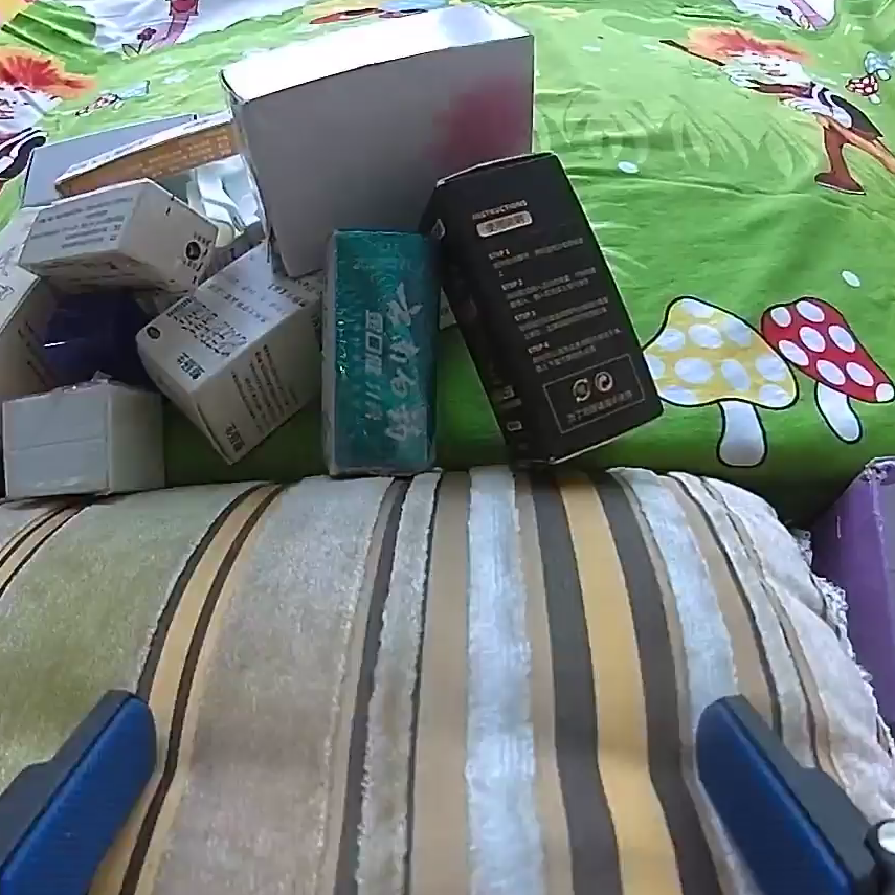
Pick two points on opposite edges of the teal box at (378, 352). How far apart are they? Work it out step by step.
Actual span ≈ 3.1 cm
Edge pixels: (322, 351), (434, 354)
Span in pixels = √((434 − 322)² + (354 − 351)²) = 112 px
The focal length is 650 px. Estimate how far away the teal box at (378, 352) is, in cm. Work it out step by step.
Distance from the camera = focal length × actual span / span in pixels = 650 × 3.1 / 112 = 18.0 cm
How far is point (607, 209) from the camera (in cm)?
25.8
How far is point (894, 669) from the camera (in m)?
0.153
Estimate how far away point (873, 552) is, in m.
0.172
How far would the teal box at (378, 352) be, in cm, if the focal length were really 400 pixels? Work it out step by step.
Distance from the camera = focal length × actual span / span in pixels = 400 × 3.1 / 112 = 11.1 cm
